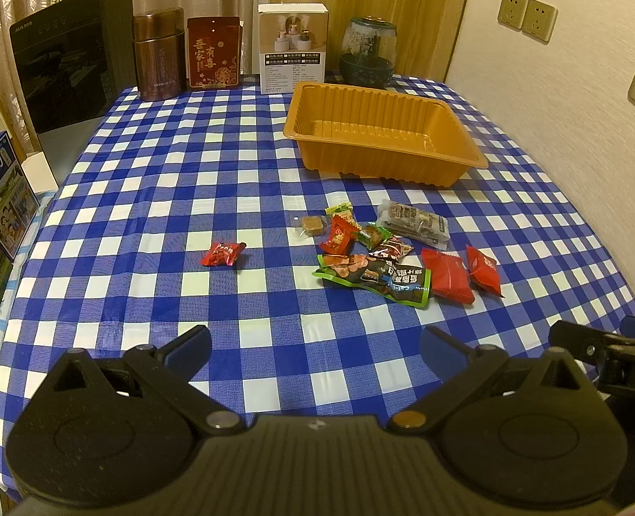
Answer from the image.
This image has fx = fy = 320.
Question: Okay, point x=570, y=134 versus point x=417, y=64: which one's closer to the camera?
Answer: point x=570, y=134

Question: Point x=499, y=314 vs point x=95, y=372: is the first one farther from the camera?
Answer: yes

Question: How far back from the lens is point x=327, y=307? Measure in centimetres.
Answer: 29.0 centimeters

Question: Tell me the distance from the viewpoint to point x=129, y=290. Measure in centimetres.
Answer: 27.3 centimeters

